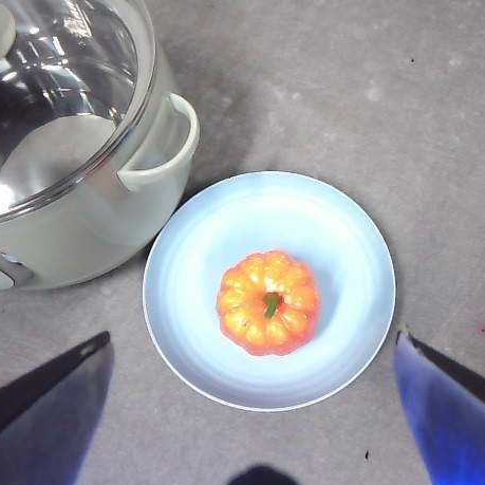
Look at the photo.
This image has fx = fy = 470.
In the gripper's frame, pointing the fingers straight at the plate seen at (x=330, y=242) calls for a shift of 6.5 cm to the right and 6.7 cm down.
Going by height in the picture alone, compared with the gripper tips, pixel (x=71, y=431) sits lower.
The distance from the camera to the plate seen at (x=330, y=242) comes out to 40.7 cm.
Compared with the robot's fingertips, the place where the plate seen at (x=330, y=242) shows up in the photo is higher.
